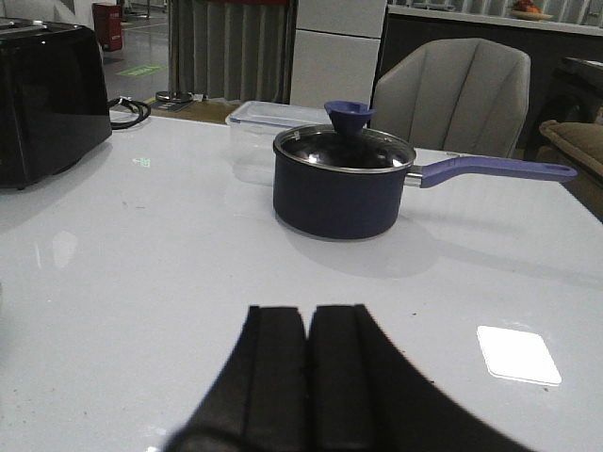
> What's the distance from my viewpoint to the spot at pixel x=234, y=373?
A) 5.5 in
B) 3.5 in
B
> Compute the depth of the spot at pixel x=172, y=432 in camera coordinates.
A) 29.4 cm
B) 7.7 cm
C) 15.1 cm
A
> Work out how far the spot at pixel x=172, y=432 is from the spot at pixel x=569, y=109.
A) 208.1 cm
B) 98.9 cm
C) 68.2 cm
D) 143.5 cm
A
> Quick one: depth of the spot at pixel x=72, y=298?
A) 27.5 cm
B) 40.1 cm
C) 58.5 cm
B
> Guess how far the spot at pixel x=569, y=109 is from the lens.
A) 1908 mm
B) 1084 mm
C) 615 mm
A
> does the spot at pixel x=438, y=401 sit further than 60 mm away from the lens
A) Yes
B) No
A
